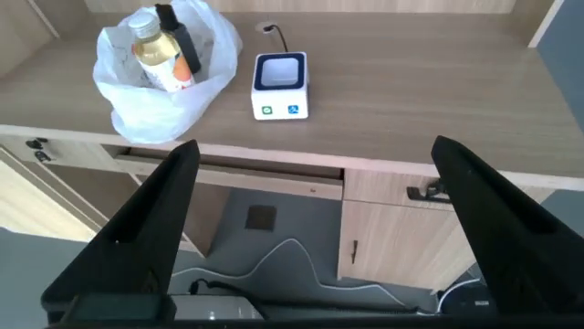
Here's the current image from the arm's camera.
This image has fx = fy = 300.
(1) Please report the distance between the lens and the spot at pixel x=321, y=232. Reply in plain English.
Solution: The camera is separated from the spot at pixel x=321, y=232 by 111.9 cm.
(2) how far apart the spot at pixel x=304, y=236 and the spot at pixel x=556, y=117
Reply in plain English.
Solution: In the real scene, the spot at pixel x=304, y=236 and the spot at pixel x=556, y=117 are separated by 81.8 cm, point to point.
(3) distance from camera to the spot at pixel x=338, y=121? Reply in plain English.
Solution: The spot at pixel x=338, y=121 is at a depth of 52.4 cm.
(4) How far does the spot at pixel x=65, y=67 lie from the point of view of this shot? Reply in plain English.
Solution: Seen from the camera, the spot at pixel x=65, y=67 lies at a depth of 69.9 cm.
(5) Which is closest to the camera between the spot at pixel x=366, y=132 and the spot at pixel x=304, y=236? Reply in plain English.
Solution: Of the spot at pixel x=366, y=132 and the spot at pixel x=304, y=236, the camera is closer to the spot at pixel x=366, y=132.
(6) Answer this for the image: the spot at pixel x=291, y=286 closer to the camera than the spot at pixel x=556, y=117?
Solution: no
